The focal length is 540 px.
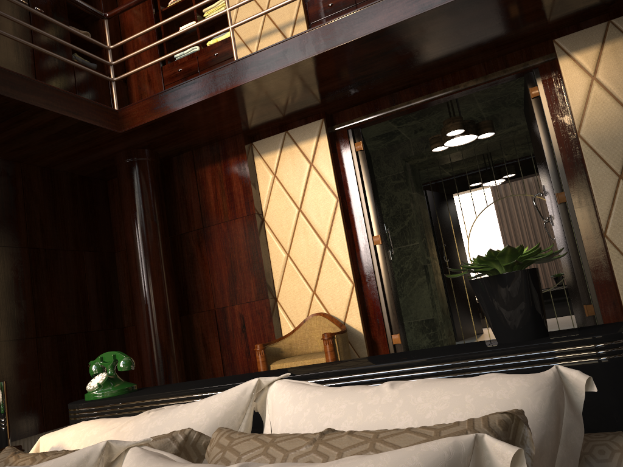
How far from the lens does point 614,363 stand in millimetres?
986

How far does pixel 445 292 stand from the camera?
5.21m

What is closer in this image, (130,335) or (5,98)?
(5,98)

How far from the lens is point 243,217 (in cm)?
387

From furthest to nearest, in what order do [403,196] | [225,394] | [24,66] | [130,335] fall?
[403,196] → [130,335] → [24,66] → [225,394]

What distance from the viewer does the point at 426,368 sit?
1.13 meters

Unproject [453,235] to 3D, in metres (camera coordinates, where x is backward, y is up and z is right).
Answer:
(-5.21, -0.01, 1.37)

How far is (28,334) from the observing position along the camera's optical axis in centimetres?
352

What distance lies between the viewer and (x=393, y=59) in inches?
125

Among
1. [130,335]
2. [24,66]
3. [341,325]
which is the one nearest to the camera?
[341,325]

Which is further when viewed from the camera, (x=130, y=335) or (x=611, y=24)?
(x=130, y=335)

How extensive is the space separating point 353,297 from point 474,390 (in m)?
2.73

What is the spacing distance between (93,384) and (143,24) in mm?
3839

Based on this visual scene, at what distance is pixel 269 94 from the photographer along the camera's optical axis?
3.37m

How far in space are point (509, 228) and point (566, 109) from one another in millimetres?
1932

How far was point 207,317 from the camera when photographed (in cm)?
394

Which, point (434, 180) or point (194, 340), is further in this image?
point (434, 180)

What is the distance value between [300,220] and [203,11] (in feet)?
6.81

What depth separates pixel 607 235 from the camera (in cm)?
297

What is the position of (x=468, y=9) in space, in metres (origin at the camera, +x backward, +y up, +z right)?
(-2.78, 1.15, 0.81)

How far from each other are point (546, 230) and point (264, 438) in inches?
182

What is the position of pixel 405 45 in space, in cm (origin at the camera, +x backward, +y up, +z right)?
(-304, 106, 53)

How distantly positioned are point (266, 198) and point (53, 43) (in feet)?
6.52
